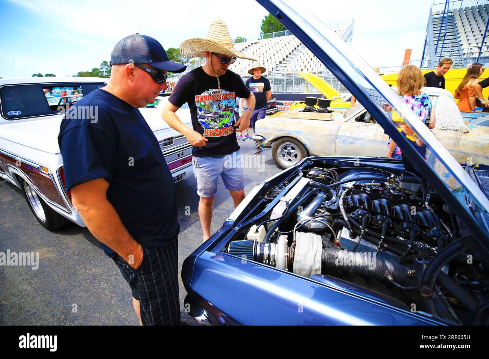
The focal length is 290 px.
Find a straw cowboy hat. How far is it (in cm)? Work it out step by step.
Location: (213, 43)
Endpoints: (180, 44), (257, 59)
Size in pixels = sqrt((257 - 180)^2 + (59 - 44)^2) = 78 px
True size: about 54.6 cm
Depth = focal length * true size / size in pixels = 290 * 54.6 / 78 = 203.0 cm
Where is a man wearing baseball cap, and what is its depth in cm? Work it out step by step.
Location: (128, 178)
Endpoints: (119, 41), (148, 325)
Size in pixels = sqrt((148 - 119)^2 + (325 - 41)^2) = 285 px
True size: about 113.5 cm
Depth = focal length * true size / size in pixels = 290 * 113.5 / 285 = 115.5 cm
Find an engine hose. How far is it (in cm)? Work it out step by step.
Location: (361, 264)
Endpoints: (322, 255), (407, 275)
Size in pixels = sqrt((407 - 322)^2 + (275 - 255)^2) = 87 px
True size: about 39.0 cm
Depth = focal length * true size / size in pixels = 290 * 39.0 / 87 = 130.0 cm
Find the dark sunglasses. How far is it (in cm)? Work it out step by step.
Location: (154, 74)
Endpoints: (134, 63), (166, 80)
Size in pixels = sqrt((166 - 134)^2 + (80 - 63)^2) = 36 px
True size: about 14.3 cm
Depth = focal length * true size / size in pixels = 290 * 14.3 / 36 = 115.2 cm
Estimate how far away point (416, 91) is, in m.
2.70
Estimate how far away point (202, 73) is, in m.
2.04
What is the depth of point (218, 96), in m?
2.09
